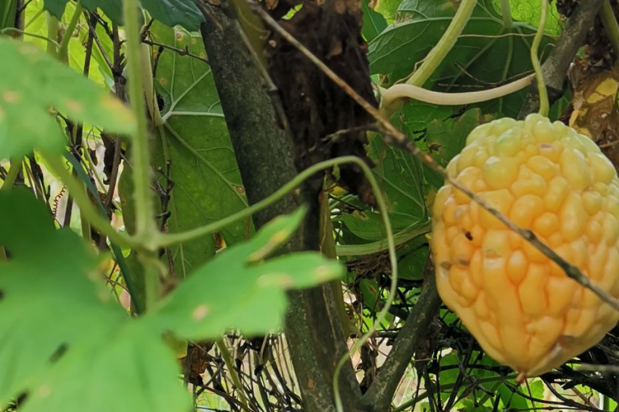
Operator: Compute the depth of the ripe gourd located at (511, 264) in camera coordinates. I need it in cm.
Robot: About 57.2cm from the camera.
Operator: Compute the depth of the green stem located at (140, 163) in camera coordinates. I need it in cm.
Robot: About 44.3cm from the camera.
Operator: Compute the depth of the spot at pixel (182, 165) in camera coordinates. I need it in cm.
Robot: About 75.9cm from the camera.
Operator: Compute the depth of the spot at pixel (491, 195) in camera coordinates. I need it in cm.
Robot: About 57.9cm from the camera.
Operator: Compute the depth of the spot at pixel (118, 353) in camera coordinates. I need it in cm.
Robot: About 41.7cm from the camera.
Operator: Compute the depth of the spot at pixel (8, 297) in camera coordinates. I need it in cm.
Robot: About 43.2cm from the camera.
